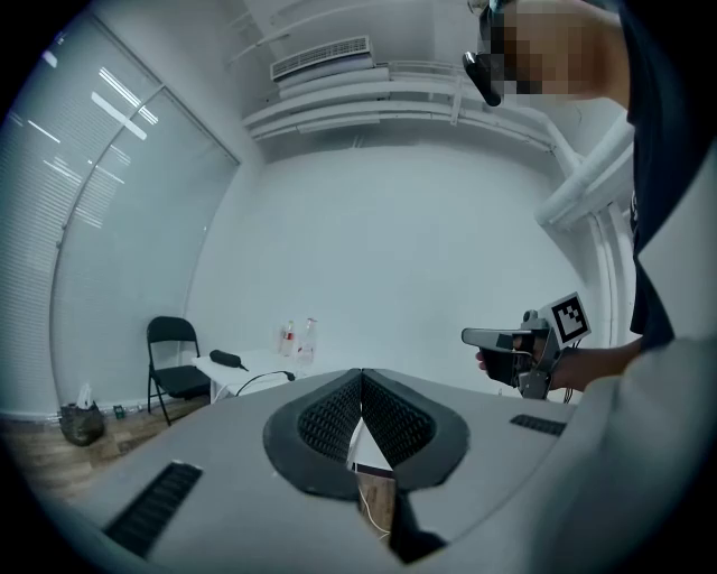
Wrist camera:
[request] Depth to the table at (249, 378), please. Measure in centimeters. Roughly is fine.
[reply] Depth: 61 cm.
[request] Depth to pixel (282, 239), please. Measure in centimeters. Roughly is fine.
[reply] Depth: 131 cm.
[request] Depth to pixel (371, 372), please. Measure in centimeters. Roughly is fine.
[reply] Depth: 10 cm.
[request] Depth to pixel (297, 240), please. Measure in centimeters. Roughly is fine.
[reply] Depth: 127 cm.
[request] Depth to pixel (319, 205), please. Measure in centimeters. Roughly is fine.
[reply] Depth: 130 cm.
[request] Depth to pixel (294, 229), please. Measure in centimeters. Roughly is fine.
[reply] Depth: 130 cm.
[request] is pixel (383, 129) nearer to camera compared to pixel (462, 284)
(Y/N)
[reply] N.
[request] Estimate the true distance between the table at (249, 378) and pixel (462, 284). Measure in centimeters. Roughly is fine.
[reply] About 125 cm apart.
